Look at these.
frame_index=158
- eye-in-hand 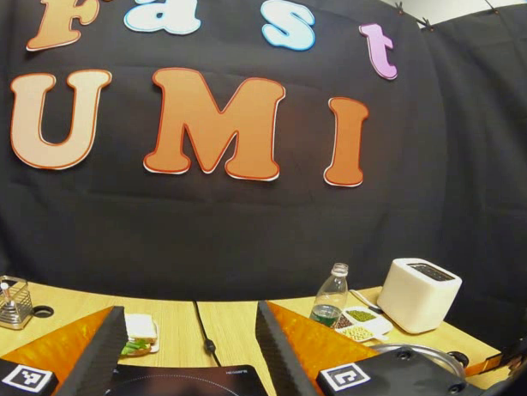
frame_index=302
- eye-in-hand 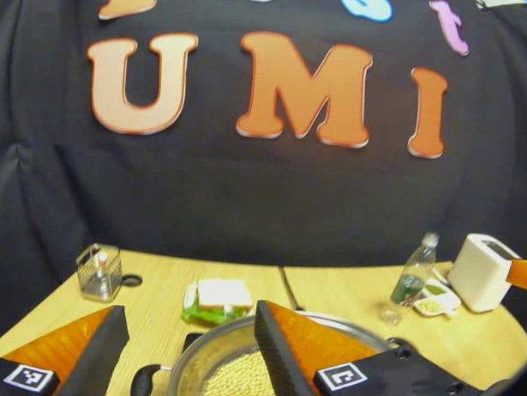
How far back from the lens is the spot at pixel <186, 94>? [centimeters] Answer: 58.7 centimeters.
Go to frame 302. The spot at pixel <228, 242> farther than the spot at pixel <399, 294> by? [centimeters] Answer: 26.9 centimeters.
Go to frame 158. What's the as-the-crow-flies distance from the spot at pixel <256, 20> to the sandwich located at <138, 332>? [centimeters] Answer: 95.0 centimeters.
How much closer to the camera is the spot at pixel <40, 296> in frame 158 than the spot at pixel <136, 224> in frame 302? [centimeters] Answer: 26.0 centimeters.
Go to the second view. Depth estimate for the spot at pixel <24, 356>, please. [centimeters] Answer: 5.8 centimeters.
